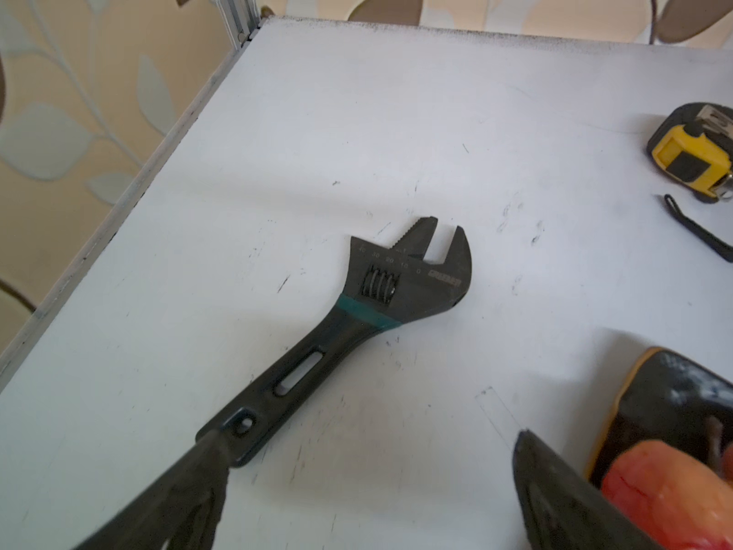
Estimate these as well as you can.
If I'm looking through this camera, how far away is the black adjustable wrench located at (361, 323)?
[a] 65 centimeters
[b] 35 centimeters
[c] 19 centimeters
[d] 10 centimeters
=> c
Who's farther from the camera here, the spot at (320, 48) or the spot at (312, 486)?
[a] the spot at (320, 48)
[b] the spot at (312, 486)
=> a
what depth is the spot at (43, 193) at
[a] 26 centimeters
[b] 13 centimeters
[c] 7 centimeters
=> a
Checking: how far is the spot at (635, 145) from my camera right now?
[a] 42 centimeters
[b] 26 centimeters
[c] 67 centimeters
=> b
